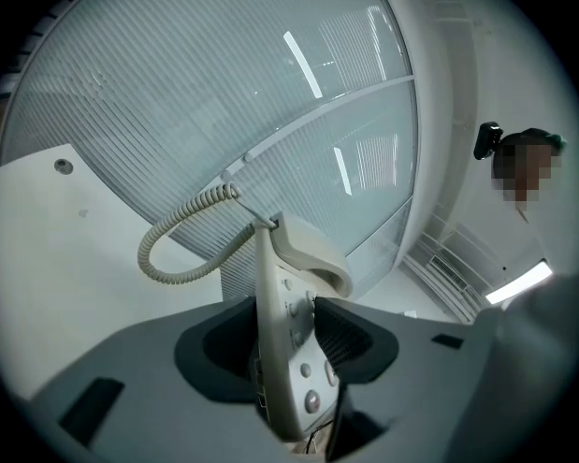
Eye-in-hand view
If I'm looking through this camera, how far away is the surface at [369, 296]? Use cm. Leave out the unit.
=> 259.1
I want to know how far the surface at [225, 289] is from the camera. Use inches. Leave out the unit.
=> 32.3
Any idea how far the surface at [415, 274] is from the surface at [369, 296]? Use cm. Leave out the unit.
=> 123.1
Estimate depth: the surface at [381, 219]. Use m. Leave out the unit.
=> 1.080
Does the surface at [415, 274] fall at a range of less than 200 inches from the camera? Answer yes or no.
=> Yes
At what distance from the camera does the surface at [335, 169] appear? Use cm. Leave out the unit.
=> 64.8
